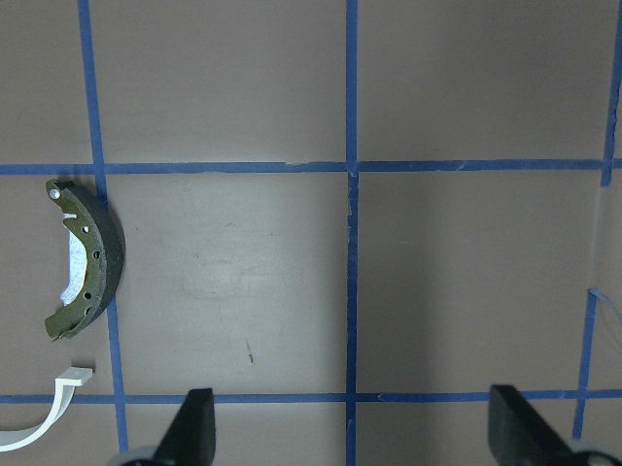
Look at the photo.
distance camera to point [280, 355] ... 46 centimeters
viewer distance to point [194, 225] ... 44 centimeters
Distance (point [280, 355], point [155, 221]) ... 18 centimeters
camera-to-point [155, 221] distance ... 44 centimeters
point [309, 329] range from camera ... 46 centimeters
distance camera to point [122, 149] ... 43 centimeters
